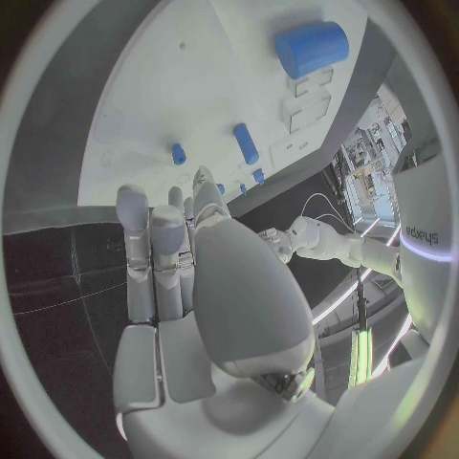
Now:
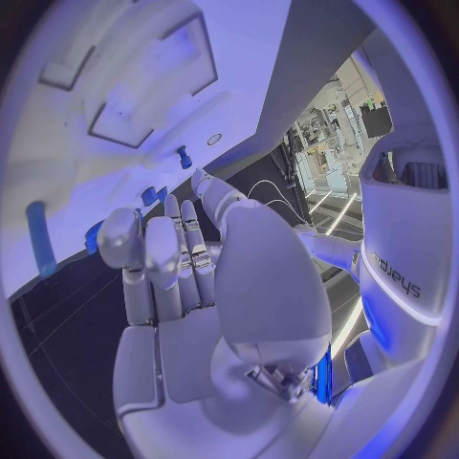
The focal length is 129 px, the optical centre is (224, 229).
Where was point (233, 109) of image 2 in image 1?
[316, 129]
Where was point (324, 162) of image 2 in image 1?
[371, 185]
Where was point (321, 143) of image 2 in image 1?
[368, 166]
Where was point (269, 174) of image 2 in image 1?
[322, 189]
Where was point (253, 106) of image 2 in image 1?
[325, 128]
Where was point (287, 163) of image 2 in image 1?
[337, 181]
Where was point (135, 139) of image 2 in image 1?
[292, 129]
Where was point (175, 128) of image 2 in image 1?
[295, 132]
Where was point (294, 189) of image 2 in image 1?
[343, 205]
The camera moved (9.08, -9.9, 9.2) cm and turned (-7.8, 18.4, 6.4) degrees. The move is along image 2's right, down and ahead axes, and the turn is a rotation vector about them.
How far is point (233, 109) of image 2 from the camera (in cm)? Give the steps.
In image 1: (316, 129)
Lens distortion: too large to triangulate
Estimated depth ≈ 12.6 cm
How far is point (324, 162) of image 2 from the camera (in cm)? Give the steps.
In image 1: (371, 185)
Lens distortion: too large to triangulate
Estimated depth ≈ 229.6 cm
